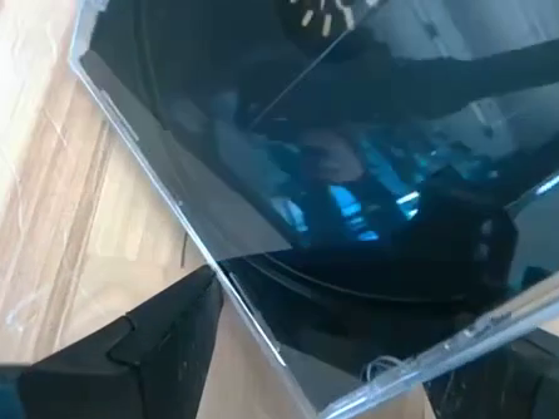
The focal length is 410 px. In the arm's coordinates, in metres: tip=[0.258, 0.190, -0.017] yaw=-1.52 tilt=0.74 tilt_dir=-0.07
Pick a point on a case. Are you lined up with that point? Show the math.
Case: pixel (372, 188)
Where the gripper would land if lowered straight down: (308, 295)
Offset right in the image ≈ 0.008 m
Offset up in the image ≈ 0.016 m
Image right, in the arm's axes = (cos(yaw), sin(yaw)) = (cos(-1.52), sin(-1.52)) = (0.051, -0.999)
Image up, in the arm's axes = (-sin(yaw), cos(yaw)) = (0.999, 0.051)
Move = offset right * image right + offset up * image up = 0.008 * (0.051, -0.999) + 0.016 * (0.999, 0.051) = (0.016, -0.007) m
Goal = tip + move = (0.258, 0.190) + (0.016, -0.007) = (0.274, 0.183) m
Length of the move = sqrt(0.016^2 + (-0.007)^2) = 0.017 m
Lined up (within 0.02 m)? 0.017 < 0.02, so yes
